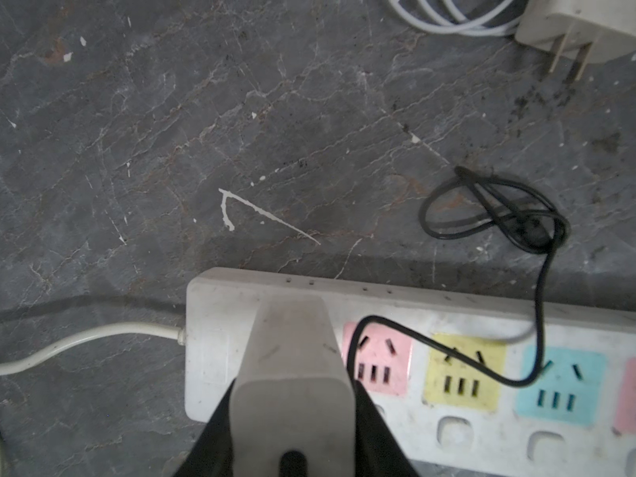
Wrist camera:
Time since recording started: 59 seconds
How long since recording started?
59 seconds
Compute the norm of the vector from the socket seen at 377,359 to the strip seen at 215,330.
85 millimeters
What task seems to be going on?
The gripper seems to be plugging in or unplugging something at a power strip.
Pick the farther one: the strip seen at 215,330 or point 58,402.
point 58,402
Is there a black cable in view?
Yes, a black cable.
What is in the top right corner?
A white plug adapter
